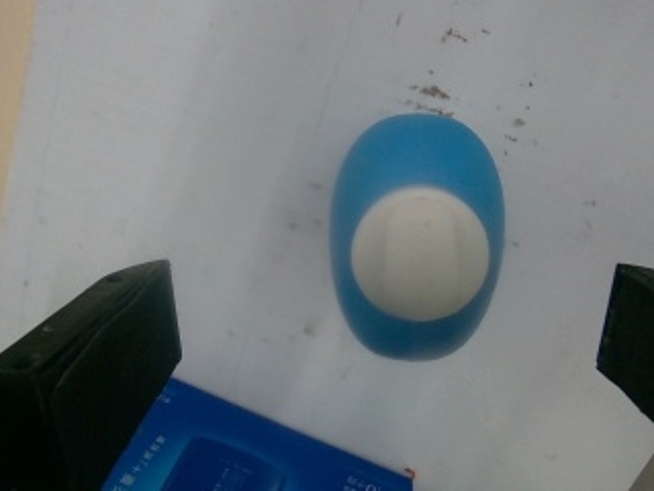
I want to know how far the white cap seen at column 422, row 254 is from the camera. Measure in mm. The white cap seen at column 422, row 254 sits about 96mm away.
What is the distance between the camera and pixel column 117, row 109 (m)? Approximately 0.307m.
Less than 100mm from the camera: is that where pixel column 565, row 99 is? no
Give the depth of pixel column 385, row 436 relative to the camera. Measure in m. Its depth is about 0.329m.
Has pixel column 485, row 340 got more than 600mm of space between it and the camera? no
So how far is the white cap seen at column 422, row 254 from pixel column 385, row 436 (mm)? Close to 273mm.
